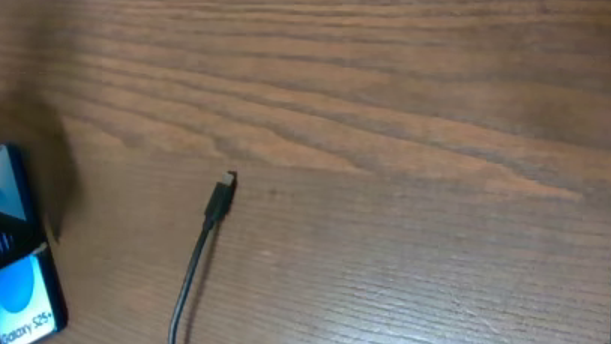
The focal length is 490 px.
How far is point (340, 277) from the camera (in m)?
0.27
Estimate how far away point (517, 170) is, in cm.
23.0
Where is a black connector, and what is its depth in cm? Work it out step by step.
Location: (219, 202)
Opposite edges: (211, 228), (229, 172)
Span in pixels = √((229 - 211)² + (228 - 172)²) = 59 px
True span ≈ 3.6 cm
Depth = focal length × true span / span in pixels = 490 × 3.6 / 59 = 29.9 cm
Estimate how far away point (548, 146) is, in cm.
22.5
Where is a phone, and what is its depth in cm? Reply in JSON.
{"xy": [27, 302], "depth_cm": 36.1}
